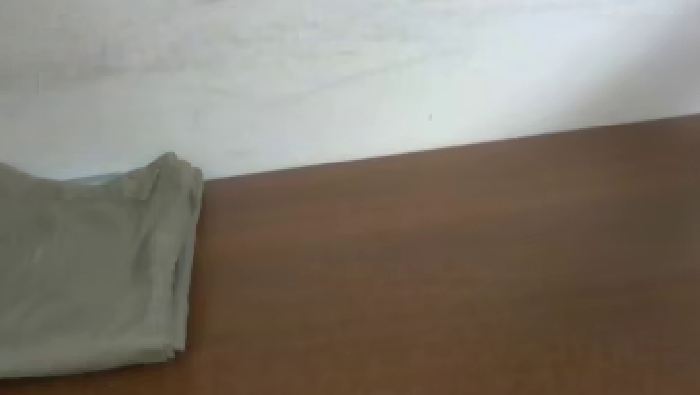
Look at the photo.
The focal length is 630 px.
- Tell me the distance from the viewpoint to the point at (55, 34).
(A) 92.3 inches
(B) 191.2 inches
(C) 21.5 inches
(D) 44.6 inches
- (C)
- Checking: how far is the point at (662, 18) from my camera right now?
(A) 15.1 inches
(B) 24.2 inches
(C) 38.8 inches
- (B)
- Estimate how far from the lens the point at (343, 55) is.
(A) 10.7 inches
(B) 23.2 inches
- (B)
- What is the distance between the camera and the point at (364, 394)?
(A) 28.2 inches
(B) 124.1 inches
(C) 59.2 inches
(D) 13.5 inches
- (D)
